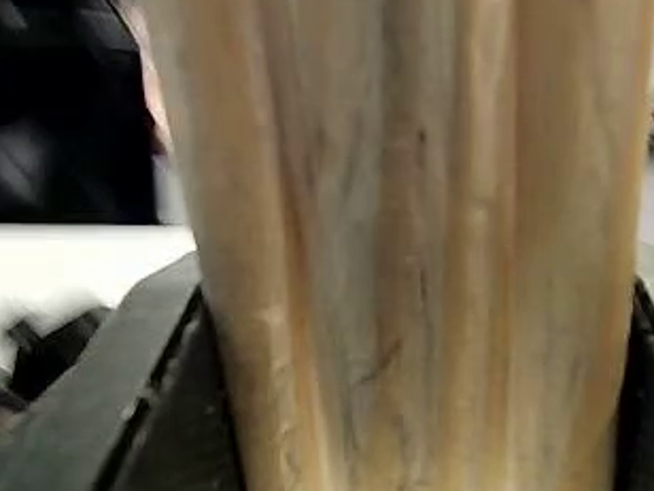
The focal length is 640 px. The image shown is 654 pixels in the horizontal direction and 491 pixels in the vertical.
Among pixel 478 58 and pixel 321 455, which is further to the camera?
pixel 321 455

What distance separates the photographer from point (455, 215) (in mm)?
64

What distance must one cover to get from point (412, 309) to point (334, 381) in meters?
0.013

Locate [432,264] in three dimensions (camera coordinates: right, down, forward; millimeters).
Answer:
(11, 2, 66)

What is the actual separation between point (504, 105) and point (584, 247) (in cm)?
1.6

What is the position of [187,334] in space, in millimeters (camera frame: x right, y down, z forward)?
(-14, 9, 71)

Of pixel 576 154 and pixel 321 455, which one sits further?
pixel 321 455

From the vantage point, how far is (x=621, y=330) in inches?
2.51

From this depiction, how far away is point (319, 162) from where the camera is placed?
6.6 cm

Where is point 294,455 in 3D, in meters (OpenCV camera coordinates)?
(-0.004, 0.025, 0.079)

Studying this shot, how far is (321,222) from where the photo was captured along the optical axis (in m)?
0.068

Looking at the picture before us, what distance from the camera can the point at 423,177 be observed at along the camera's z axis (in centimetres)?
6.3

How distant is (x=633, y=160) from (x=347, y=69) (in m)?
0.029

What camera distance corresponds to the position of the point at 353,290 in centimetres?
6.9

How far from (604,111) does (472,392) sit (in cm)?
3.3

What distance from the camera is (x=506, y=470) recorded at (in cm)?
7.3

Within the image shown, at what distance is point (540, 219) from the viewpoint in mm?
62

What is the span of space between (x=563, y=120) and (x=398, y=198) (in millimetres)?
18

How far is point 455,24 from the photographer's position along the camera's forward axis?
0.058 m

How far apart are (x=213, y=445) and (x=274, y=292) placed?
18 mm
